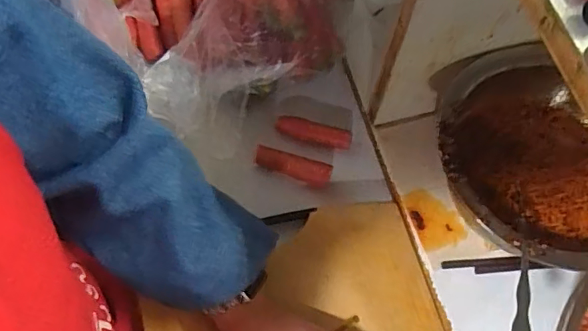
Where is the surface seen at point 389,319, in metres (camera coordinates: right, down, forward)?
(0.093, 0.149, 0.504)

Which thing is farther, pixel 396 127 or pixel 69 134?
pixel 396 127

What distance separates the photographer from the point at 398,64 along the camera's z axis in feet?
1.589

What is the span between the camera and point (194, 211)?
1.415ft

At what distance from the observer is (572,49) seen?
0.788 feet

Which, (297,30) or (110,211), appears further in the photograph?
(297,30)

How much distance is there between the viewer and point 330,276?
1.705 ft

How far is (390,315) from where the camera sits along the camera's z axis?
50.4 centimetres

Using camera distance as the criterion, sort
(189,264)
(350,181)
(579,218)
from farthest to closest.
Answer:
(350,181)
(579,218)
(189,264)

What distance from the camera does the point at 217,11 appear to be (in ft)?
1.765

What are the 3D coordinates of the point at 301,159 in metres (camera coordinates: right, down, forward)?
(0.008, -0.007, 0.569)

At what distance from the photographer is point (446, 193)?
1.823 feet

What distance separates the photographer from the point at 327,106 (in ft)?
2.047

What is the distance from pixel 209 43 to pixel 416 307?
1.118 ft

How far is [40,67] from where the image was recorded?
328mm

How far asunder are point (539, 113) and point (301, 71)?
255 mm

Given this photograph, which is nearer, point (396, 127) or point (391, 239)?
point (391, 239)

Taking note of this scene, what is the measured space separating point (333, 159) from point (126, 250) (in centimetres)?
25.9

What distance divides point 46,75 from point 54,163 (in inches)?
2.95

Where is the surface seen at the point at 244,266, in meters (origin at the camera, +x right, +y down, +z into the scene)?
(-0.041, 0.084, 0.435)

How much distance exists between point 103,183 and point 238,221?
0.127 m

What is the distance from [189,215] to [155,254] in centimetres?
4.1

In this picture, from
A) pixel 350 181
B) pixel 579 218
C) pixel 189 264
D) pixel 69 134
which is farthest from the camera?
pixel 350 181
